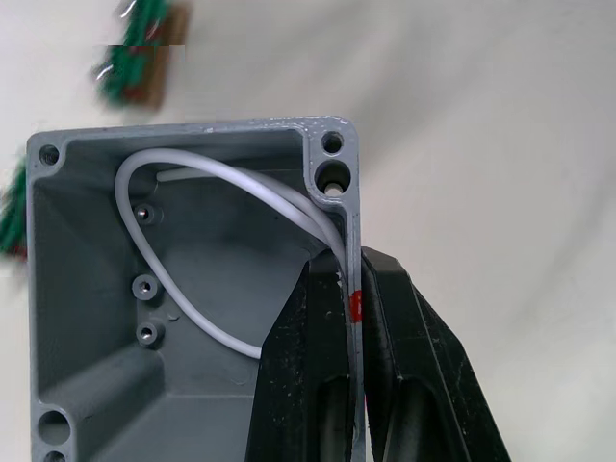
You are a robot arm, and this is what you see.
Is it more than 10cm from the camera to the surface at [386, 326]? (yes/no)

no

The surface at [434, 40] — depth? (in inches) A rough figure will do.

6

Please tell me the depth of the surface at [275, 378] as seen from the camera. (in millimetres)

61

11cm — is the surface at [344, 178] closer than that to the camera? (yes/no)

yes

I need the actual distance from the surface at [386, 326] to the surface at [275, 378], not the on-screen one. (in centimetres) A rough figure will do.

2

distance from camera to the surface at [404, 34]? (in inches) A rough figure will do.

6

